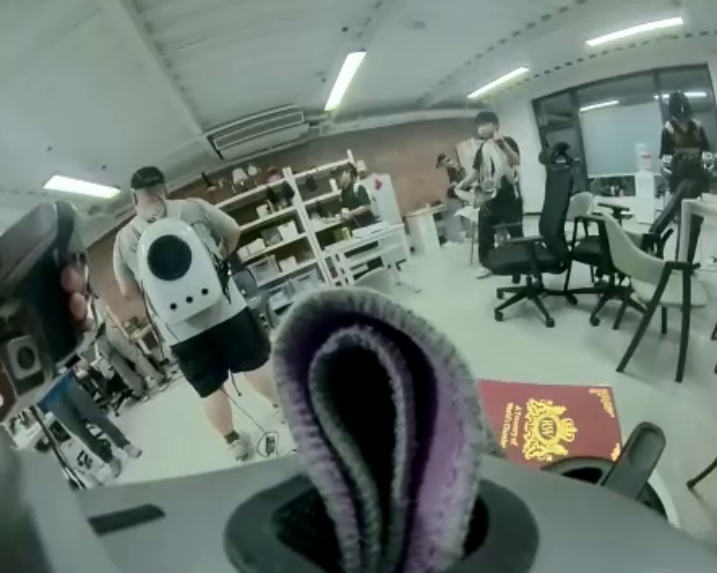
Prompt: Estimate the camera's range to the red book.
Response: 0.25 m

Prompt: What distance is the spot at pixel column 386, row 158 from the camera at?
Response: 4.34 m

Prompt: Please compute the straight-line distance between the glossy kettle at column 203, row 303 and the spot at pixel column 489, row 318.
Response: no glossy kettle visible

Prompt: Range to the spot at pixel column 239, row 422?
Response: 1.64 m

